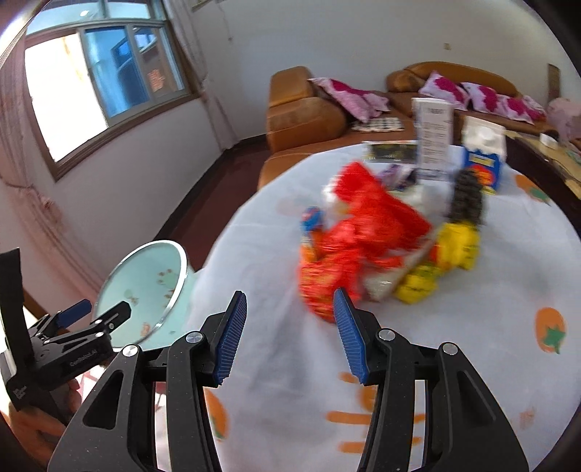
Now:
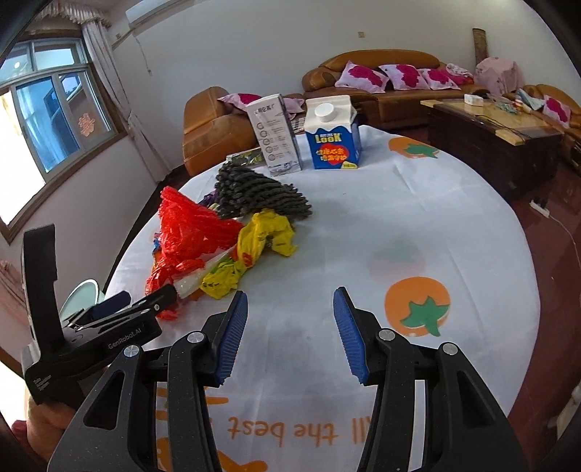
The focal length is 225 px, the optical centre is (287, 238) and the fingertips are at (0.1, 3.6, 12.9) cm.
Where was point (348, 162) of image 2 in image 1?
[489, 188]
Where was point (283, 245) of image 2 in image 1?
[469, 259]
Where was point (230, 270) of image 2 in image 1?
[435, 276]
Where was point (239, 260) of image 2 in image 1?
[440, 267]
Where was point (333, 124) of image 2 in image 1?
[490, 149]
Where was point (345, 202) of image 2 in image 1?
[497, 228]
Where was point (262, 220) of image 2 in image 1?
[469, 232]
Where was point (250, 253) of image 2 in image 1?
[450, 261]
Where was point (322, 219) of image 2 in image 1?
[485, 239]
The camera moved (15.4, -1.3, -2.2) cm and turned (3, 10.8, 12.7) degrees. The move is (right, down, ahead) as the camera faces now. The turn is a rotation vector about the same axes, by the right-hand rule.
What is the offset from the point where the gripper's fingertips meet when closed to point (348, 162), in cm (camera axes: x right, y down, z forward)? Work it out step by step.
Same point in image 1: (489, 188)
Lens distortion: too large to triangulate
Estimated depth ≈ 32.0 cm
Right of the camera ≈ 9.2 cm
Down from the camera ≈ -11.5 cm
From the fingertips = (right, down, depth) - fingertips = (9.2, -11.5, 32.0) - (0.1, 3.6, 12.9) = (9.1, -15.1, 19.1) cm
If I closed now, would that point be between the fingertips? no
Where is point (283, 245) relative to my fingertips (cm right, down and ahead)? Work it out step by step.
Same point in image 1: (469, 259)
Lens distortion: too large to triangulate
Estimated depth ≈ 22.3 cm
Right of the camera = (x - centre x) × depth / focal length = (283 - 287) × 22.3 / 225 = -0.4 cm
Down from the camera = (y - centre y) × depth / focal length = (245 - 238) × 22.3 / 225 = 0.7 cm
From the fingertips = (right, down, depth) - fingertips = (-0.4, 0.7, 22.3) - (0.1, 3.6, 12.9) = (-0.5, -2.9, 9.4) cm
If I closed now, would that point be between the fingertips? no
